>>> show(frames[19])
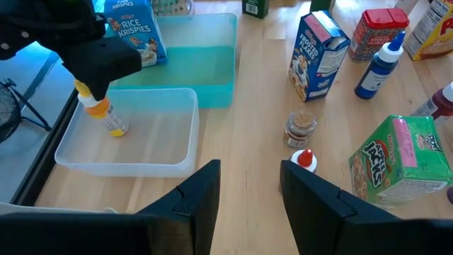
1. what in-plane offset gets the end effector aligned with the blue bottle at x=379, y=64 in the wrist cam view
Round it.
0.21m to the right, 0.03m up
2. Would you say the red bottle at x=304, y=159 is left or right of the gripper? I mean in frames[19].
right
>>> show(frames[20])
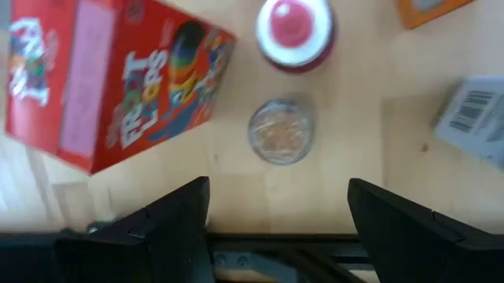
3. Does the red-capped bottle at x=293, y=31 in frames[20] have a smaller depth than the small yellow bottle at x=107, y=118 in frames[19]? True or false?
true
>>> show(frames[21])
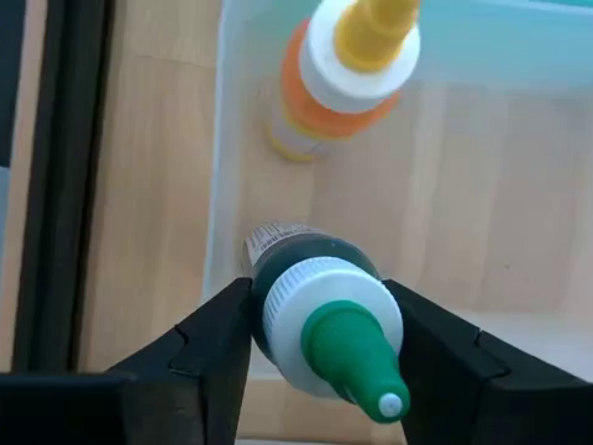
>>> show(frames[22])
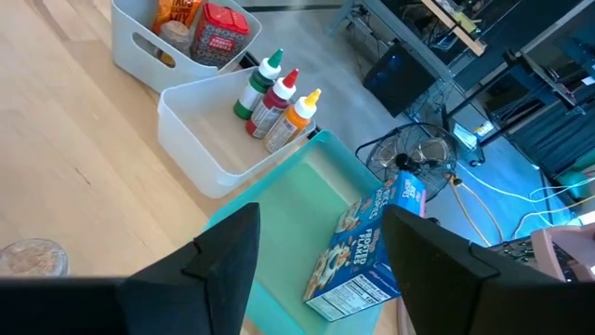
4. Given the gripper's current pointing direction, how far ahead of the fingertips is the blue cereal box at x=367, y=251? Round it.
0.15m
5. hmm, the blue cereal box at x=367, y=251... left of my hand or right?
right
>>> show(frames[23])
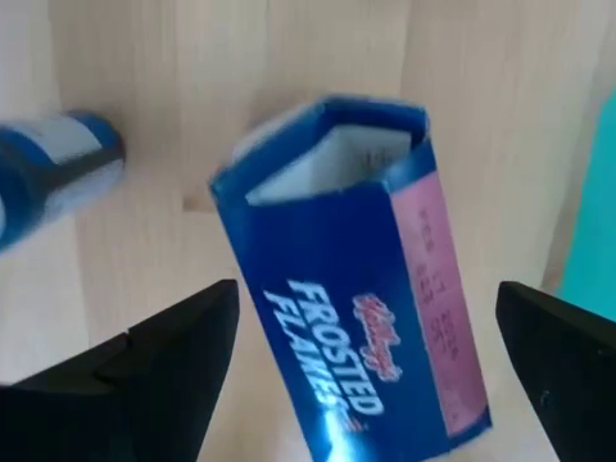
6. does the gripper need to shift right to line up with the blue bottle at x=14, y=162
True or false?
false
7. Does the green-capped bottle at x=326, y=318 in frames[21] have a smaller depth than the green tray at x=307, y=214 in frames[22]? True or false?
true
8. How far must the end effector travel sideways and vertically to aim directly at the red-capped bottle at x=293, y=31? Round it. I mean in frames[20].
0.00m to the right, 0.06m up
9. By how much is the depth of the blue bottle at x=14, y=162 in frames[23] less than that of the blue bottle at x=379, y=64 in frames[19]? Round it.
0.23m
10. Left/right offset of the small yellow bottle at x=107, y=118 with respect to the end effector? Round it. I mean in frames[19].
0.20m to the left
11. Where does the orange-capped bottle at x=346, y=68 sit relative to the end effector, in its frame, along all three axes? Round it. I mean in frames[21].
0.01m to the right, 0.06m up, 0.00m back
